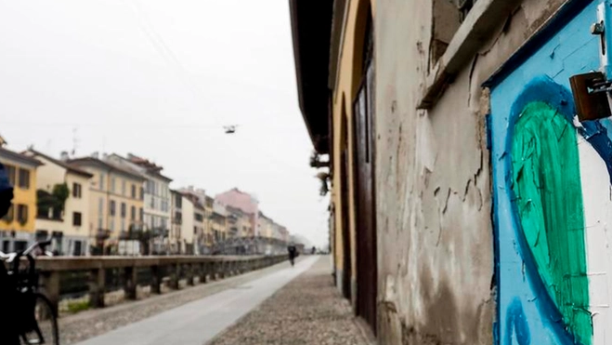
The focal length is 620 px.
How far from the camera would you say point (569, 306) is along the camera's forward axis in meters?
1.46

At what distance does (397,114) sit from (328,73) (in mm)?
10558

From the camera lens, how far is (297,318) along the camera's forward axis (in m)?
9.05

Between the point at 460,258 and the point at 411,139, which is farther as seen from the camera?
the point at 411,139

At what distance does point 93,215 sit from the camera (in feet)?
209

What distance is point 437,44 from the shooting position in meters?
2.86

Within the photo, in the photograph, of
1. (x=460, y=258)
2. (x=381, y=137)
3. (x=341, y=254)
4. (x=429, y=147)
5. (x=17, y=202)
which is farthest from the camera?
(x=17, y=202)

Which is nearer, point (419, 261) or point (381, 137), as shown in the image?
point (419, 261)

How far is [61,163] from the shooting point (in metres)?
58.5

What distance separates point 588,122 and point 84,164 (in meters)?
67.6

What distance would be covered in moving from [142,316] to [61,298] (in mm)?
1678

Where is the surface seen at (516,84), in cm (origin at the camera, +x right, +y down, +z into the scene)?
(62, -26, 176)

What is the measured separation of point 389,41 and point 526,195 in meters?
2.93

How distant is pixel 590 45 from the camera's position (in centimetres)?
130

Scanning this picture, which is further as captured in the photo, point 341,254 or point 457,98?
point 341,254

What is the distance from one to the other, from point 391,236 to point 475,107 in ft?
7.56

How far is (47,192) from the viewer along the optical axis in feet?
178

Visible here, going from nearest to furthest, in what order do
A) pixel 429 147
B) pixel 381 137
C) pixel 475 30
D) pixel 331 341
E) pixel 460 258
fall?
pixel 475 30, pixel 460 258, pixel 429 147, pixel 381 137, pixel 331 341

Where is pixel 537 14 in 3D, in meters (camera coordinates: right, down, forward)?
(0.64, -0.44, 1.65)

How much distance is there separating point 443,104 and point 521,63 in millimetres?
1034

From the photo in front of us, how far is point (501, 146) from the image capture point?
191 cm

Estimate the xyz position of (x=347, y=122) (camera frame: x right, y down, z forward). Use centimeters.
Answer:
(66, -76, 939)

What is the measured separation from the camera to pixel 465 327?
2398 mm
